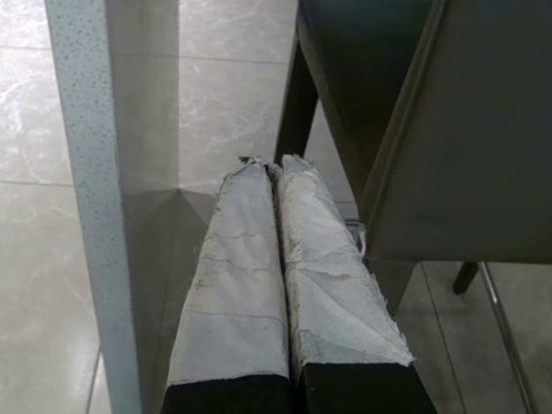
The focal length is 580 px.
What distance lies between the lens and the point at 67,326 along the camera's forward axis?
990 millimetres

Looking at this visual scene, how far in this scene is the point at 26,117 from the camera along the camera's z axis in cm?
142.4

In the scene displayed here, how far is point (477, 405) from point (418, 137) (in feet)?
2.508

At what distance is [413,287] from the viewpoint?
1169 mm

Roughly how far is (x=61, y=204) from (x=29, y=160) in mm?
177

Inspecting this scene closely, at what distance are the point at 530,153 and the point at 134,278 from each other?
38.7cm

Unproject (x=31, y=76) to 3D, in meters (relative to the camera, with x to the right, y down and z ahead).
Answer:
(-0.692, -0.369, 1.563)

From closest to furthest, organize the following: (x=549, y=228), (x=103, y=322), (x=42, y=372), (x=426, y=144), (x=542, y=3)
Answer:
(x=542, y=3)
(x=426, y=144)
(x=549, y=228)
(x=103, y=322)
(x=42, y=372)

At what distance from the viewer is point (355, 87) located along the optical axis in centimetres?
58.3

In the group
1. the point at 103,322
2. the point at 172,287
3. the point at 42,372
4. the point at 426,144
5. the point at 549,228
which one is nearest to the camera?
the point at 426,144

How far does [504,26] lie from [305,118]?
1.668 feet

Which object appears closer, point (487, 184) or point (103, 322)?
point (487, 184)

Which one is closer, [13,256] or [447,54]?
[447,54]

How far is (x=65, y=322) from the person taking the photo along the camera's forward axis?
39.18 inches

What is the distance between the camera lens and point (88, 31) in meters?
0.384

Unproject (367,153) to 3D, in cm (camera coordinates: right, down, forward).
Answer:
(7.7, -4.6, 50.5)

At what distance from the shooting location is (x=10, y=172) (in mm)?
1261

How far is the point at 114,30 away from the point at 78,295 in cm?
74.3

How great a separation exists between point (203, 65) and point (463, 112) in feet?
4.692

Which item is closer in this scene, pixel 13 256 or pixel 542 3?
pixel 542 3

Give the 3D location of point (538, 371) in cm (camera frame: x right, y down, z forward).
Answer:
(46.1, 29.3, 106.1)

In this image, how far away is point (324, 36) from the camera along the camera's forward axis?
2.147ft

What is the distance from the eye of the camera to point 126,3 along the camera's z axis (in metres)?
0.451
